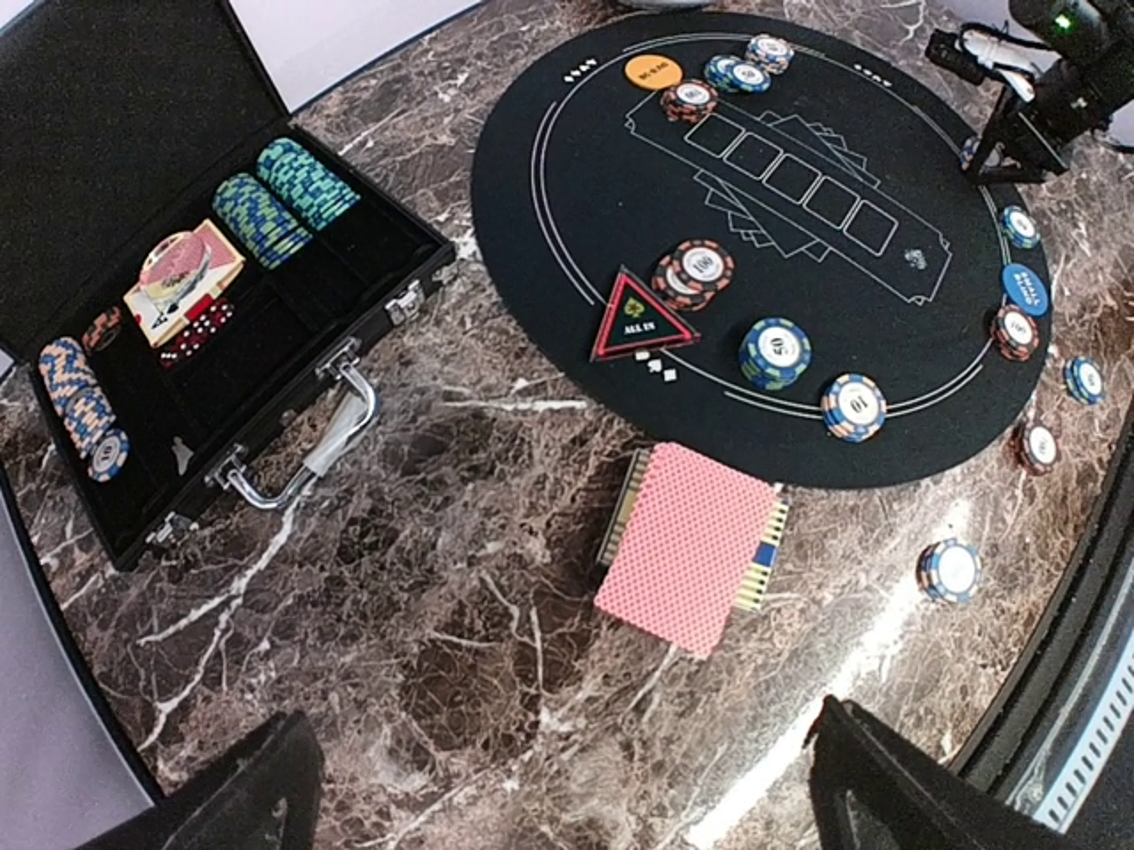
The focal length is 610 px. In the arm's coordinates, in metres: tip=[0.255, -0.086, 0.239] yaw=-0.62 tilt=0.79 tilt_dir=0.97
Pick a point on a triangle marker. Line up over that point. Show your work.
Triangle marker: pixel (633, 316)
Spot straight below the gripper: (570, 686)
Gap right in the image ≈ 0.043 m
Gap up in the image ≈ 0.216 m
Image right, in the arm's axes = (cos(yaw), sin(yaw)) = (cos(-0.62), sin(-0.62)) = (0.814, -0.581)
Image up, in the arm's axes = (-sin(yaw), cos(yaw)) = (0.581, 0.814)
Move = gap right · image right + gap up · image up = 0.043 · (0.814, -0.581) + 0.216 · (0.581, 0.814) = (0.160, 0.151) m
New position = tip + move = (0.255, -0.086) + (0.160, 0.151) = (0.415, 0.065) m
Distance to move = √(0.160² + 0.151²) = 0.220 m
Lined up already (within 0.02 m)? 0.220 ≥ 0.02, so no
